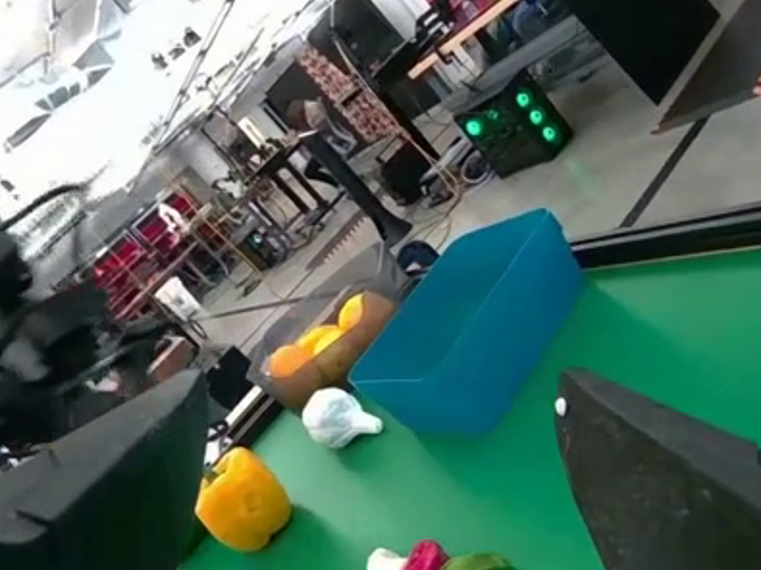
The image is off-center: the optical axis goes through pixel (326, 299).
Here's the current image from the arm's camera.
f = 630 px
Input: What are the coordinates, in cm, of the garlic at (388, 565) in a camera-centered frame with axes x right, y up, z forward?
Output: (3.8, -15.9, 36.6)
